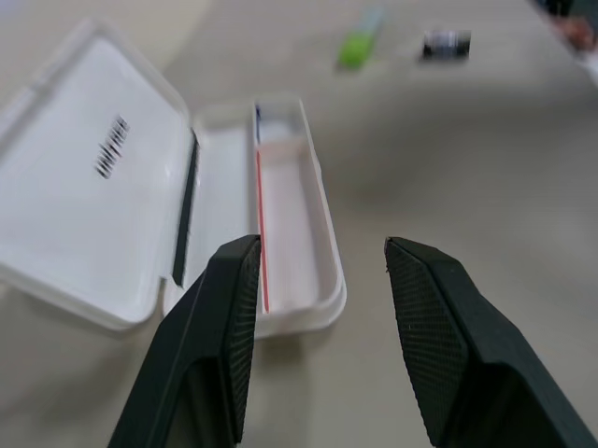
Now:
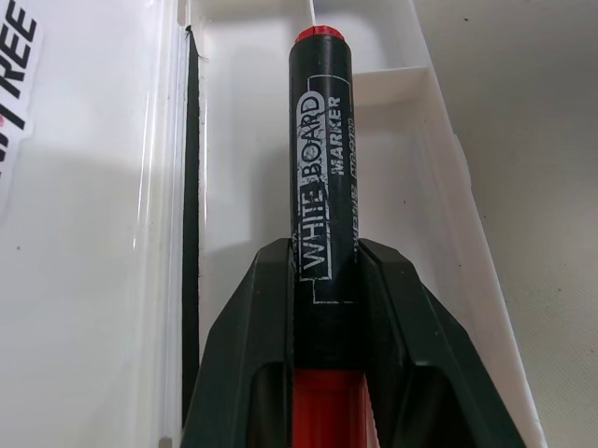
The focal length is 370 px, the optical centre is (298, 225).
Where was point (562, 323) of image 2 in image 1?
[525, 260]
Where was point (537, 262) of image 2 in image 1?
[509, 229]
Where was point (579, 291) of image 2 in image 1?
[537, 246]
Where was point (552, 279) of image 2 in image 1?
[519, 238]
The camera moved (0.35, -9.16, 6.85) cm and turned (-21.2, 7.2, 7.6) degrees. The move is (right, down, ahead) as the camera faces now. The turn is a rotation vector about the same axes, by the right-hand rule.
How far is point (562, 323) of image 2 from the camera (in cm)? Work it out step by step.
In image 1: (525, 260)
Lens distortion: small
With the camera's turn undone = (525, 260) rotated by (21.2, -7.2, -7.6) degrees = (468, 95)
Disparity in y = 95 - 323 = -228 px
Pixels from centre = 95 - 225 = -130 px
Depth = (focal length * move down - pixels from centre * move ahead) / disparity = (370 * (-9.16) - (-130) * 6.85) / (-228) = (-3389.2 - (-890.5)) / (-228) = -2498.7 / (-228) = 11.0 cm
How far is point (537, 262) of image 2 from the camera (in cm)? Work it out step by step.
In image 1: (509, 229)
Lens distortion: small
With the camera's turn undone = (509, 229) rotated by (21.2, -7.2, -7.6) degrees = (454, 64)
Disparity in y = 64 - 262 = -198 px
Pixels from centre = 64 - 225 = -161 px
Depth = (focal length * move down - pixels from centre * move ahead) / disparity = (370 * (-9.16) - (-161) * 6.85) / (-198) = (-3389.2 - (-1102.85)) / (-198) = -2286.35 / (-198) = 11.5 cm
